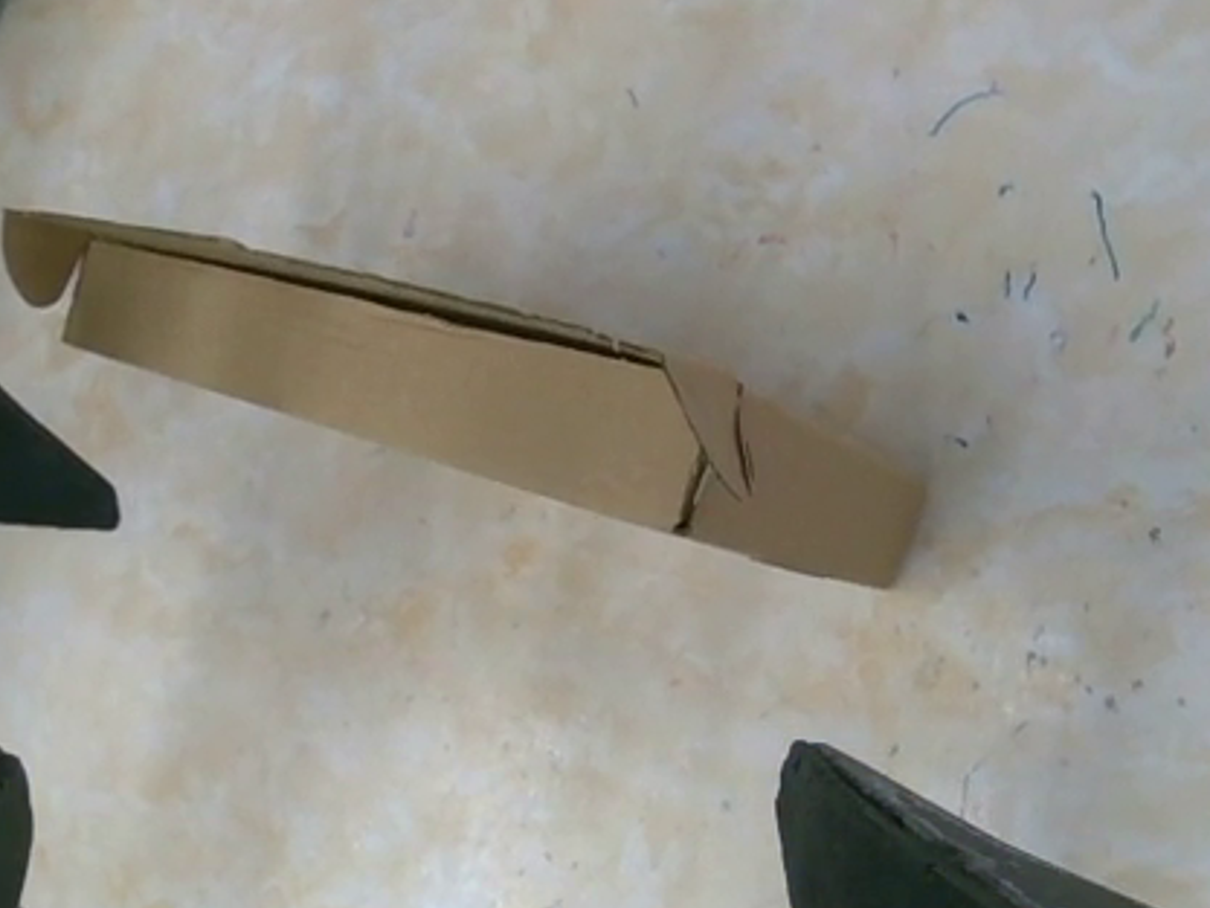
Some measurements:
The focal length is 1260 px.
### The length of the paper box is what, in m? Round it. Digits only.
0.25

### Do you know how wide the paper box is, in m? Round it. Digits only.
0.03

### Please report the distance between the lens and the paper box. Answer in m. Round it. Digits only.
0.27

